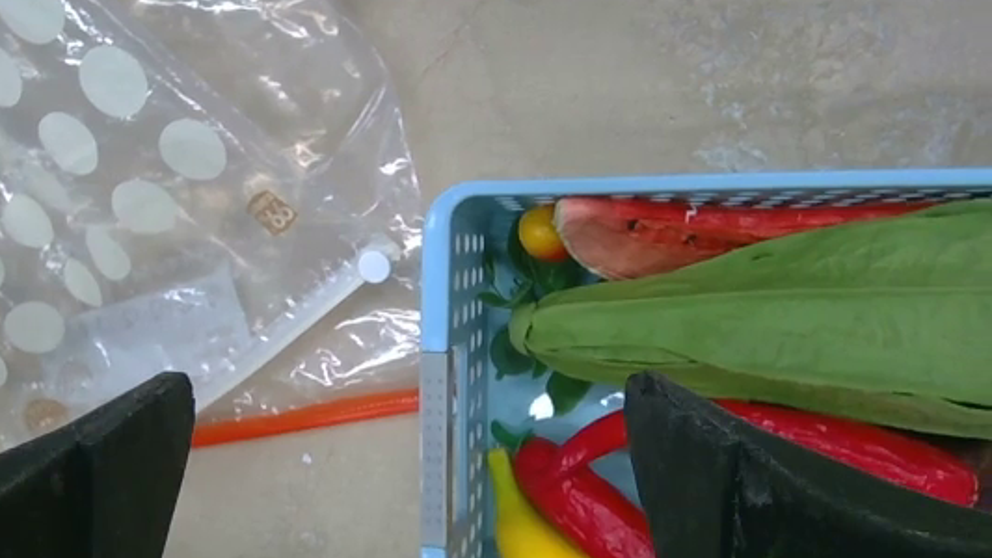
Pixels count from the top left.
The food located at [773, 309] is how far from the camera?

Around 25.1 cm.

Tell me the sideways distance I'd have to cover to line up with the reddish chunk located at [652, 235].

Looks like 9.4 cm right.

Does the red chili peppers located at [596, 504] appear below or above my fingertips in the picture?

In the picture, the red chili peppers located at [596, 504] is below the fingertips.

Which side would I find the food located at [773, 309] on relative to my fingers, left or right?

Right!

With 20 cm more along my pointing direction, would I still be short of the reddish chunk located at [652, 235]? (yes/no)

no

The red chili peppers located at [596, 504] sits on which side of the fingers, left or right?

The answer is right.

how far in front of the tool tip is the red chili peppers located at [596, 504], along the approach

Around 5.1 cm forward.

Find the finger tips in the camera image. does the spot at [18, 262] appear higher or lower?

In the camera image, the spot at [18, 262] appears higher than the finger tips.

